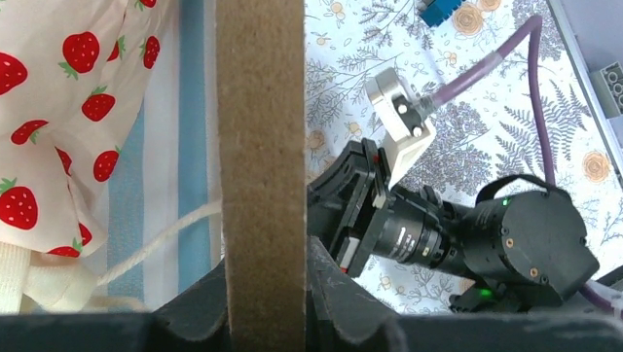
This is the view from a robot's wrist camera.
Q: When you look at this photo, can you tell me which of the two, pixel (x=567, y=40) or pixel (x=589, y=311), is positioned farther away from the camera that took it?
A: pixel (x=567, y=40)
Q: Depth to pixel (x=295, y=315), please.
A: approx. 6.8 centimeters
Q: Which has the lower depth value, pixel (x=233, y=165) or pixel (x=382, y=224)?
A: pixel (x=233, y=165)
